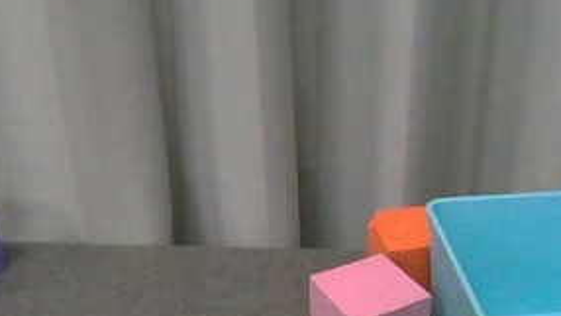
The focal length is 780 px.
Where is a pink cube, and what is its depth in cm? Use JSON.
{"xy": [367, 309], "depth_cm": 47.6}
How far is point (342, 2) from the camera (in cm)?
60.0
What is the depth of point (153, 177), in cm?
64.1
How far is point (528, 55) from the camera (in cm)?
61.4
